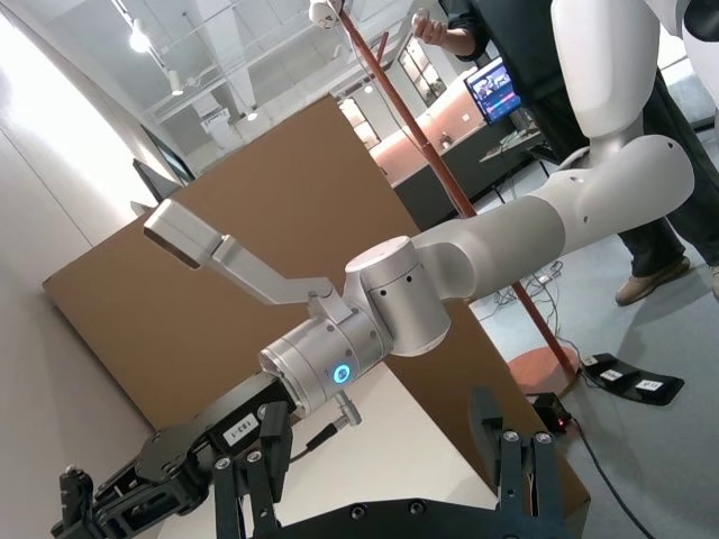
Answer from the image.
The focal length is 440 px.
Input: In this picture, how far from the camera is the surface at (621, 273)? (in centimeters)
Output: 212.9 centimeters
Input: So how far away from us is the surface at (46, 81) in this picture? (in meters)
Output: 1.724 meters
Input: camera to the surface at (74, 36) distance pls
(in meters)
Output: 2.770 meters
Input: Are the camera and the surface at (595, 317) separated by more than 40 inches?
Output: yes
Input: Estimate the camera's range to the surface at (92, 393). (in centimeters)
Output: 85.6 centimeters
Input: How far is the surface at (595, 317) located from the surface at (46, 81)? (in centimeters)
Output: 244.8 centimeters
